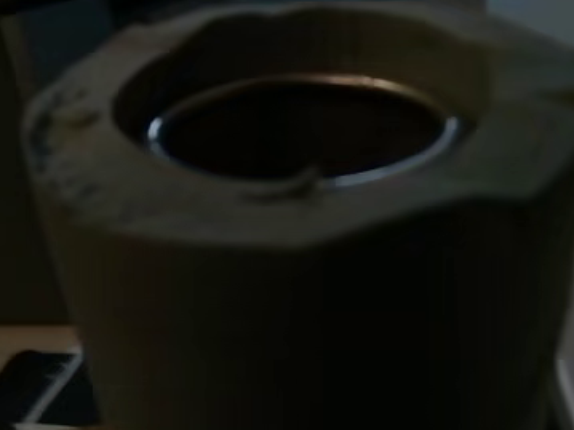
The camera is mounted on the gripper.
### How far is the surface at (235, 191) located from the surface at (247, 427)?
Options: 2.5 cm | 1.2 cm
2.5 cm

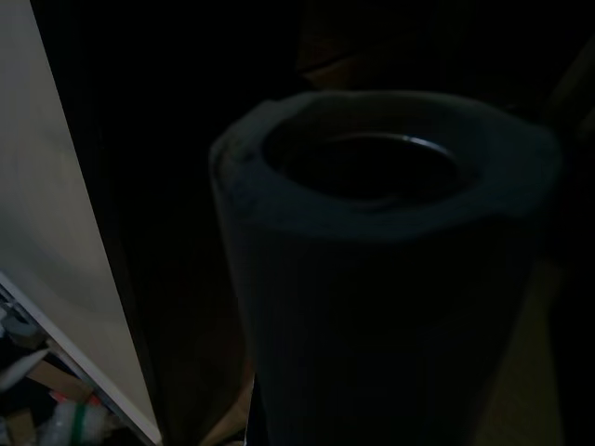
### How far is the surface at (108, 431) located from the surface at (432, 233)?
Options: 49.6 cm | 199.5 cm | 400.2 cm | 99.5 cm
99.5 cm

